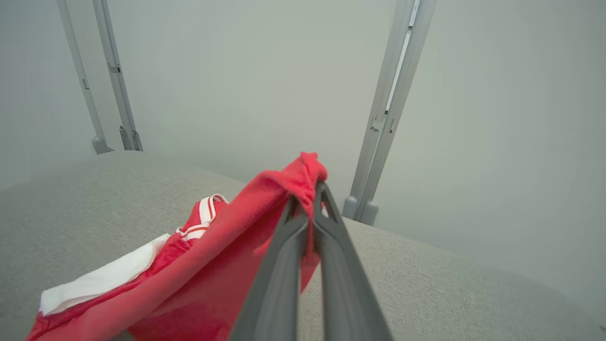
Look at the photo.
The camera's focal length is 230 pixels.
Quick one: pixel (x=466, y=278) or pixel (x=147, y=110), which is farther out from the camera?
pixel (x=147, y=110)
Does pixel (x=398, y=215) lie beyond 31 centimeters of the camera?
yes
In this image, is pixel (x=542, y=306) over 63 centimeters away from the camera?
no
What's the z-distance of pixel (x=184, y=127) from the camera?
89.6 centimeters
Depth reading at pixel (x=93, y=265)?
30.0 centimeters
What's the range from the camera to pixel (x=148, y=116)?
94.7 centimeters
